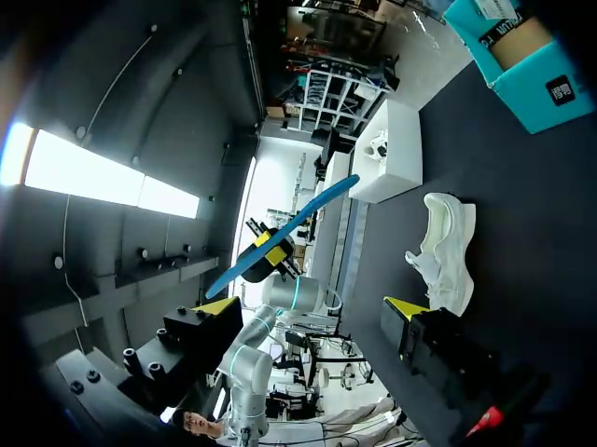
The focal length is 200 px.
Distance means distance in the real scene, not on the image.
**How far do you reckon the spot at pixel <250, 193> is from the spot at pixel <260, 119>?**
2.147 metres

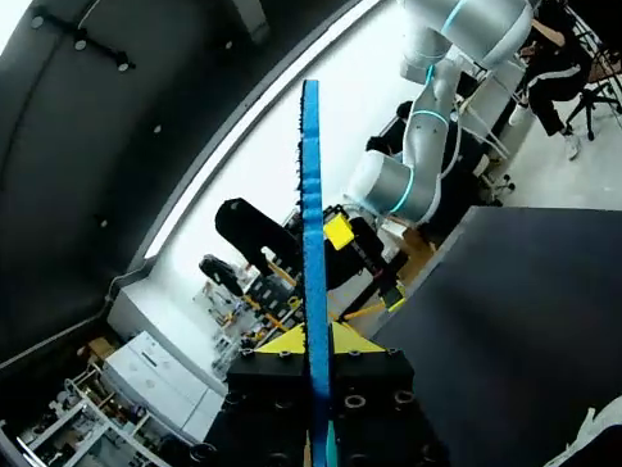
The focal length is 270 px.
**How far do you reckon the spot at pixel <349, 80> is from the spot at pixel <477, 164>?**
1.909 metres

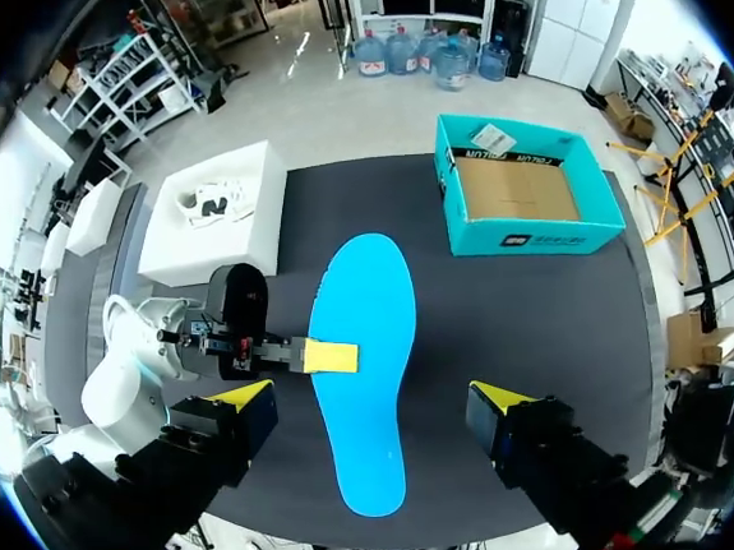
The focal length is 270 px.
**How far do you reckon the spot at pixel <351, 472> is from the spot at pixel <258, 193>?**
0.517 metres

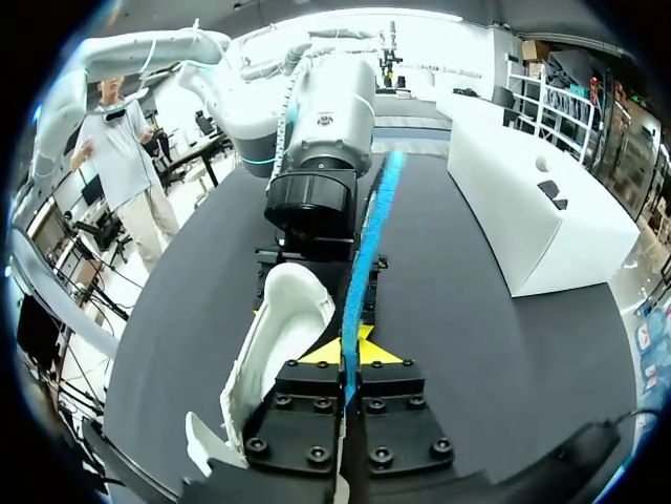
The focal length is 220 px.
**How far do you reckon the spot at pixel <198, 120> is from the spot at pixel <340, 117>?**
4.613 metres

